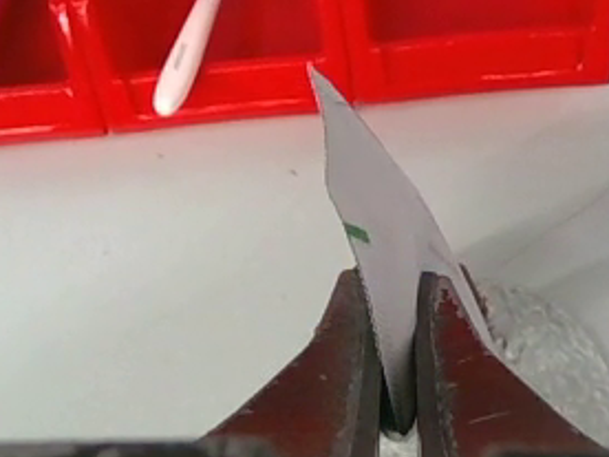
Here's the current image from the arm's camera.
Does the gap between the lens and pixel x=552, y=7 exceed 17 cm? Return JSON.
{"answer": true}
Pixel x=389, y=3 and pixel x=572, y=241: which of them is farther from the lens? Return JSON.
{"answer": "pixel x=389, y=3"}
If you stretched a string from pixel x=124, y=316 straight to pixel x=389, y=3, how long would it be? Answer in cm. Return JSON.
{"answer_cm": 20.7}
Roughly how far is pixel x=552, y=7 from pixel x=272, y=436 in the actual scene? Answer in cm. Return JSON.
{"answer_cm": 38.9}
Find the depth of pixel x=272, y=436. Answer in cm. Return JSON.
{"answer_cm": 8.3}
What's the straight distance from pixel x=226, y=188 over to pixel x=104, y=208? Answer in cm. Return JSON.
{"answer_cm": 6.3}
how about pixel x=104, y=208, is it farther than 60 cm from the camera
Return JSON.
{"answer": false}
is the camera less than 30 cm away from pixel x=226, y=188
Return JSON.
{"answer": false}
